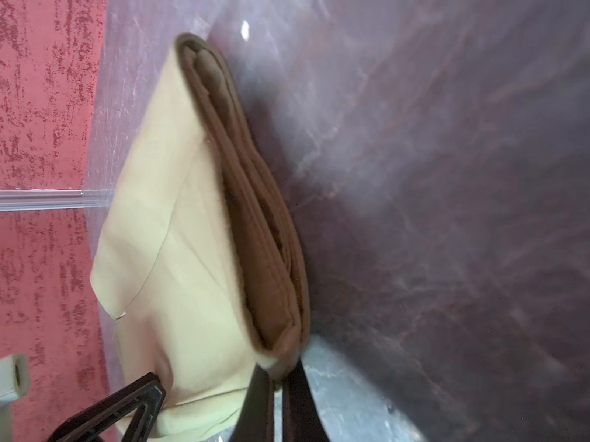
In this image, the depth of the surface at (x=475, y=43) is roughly 65 mm.
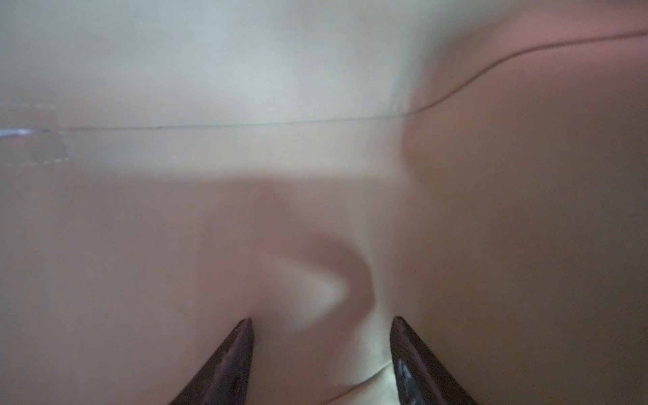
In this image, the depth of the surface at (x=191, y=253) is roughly 96 mm.
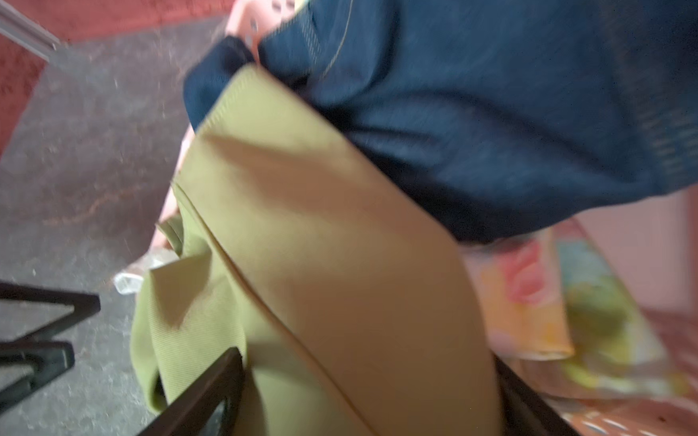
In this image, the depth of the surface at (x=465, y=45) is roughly 139 mm.
